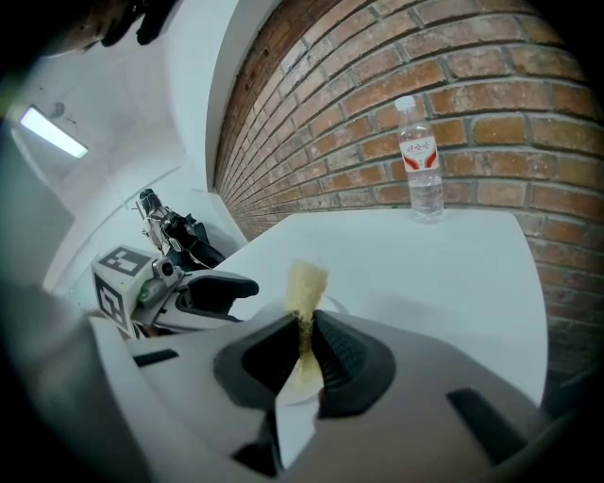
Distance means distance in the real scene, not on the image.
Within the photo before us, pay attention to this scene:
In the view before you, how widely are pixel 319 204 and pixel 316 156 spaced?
0.605ft

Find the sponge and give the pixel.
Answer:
[308, 282]

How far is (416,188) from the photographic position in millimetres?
209

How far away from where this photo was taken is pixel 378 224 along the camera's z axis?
307 millimetres

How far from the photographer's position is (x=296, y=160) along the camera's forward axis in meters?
0.492

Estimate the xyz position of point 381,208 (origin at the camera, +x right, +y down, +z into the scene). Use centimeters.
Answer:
(20.7, -9.0, 36.6)

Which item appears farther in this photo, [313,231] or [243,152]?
[243,152]

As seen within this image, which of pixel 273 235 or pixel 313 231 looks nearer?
pixel 313 231

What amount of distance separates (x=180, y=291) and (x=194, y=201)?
279.7 cm

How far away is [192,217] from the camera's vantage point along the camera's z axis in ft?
7.000

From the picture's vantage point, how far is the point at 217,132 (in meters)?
0.716

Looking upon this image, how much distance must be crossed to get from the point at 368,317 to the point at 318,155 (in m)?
0.448

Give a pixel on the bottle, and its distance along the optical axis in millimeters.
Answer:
(419, 174), 190 millimeters

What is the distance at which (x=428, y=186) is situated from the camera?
19.1 cm

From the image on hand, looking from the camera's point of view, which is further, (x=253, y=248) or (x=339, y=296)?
(x=253, y=248)

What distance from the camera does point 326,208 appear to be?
1.752 feet

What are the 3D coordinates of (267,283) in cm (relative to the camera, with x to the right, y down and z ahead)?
(-8.6, 9.4, 29.6)

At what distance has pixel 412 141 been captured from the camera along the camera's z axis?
0.167 meters

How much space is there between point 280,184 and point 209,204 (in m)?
2.300
